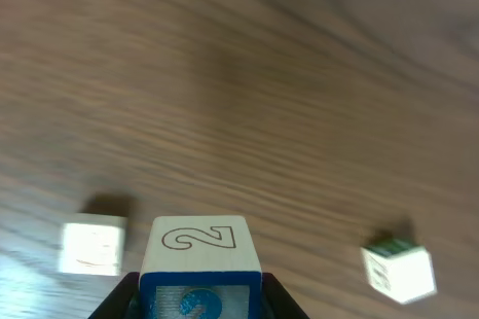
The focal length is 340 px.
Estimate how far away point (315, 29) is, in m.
0.23
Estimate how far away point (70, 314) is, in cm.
21.9
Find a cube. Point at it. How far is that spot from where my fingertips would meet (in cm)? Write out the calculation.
Where the fingertips would meet: pixel (193, 291), depth ≈ 9.5 cm
Cube: pixel (199, 275), depth ≈ 7.9 cm
Forward = object depth - fingertip depth = 7.9 - 9.5 = -1.6 cm
Right of the fingertips ≈ 0.2 cm
Down from the fingertips ≈ -1.0 cm
Straight-line distance = √(forward² + right² + down²) = √((-1.6)² + 0.2² + (-1.0)²) = 1.9 cm
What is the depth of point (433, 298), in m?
0.26
